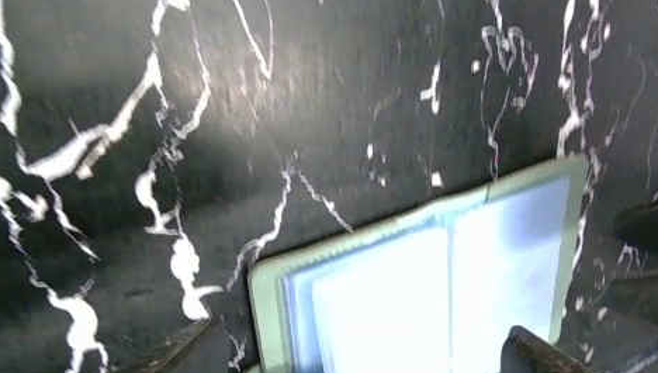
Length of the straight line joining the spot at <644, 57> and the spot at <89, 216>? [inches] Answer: ~9 in.
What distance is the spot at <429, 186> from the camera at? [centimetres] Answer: ~23 cm.
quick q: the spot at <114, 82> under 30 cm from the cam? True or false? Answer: True.
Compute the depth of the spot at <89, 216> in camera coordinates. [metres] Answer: ~0.17 m.
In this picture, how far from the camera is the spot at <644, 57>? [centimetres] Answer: ~27 cm.
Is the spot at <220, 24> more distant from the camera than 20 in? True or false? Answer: False.
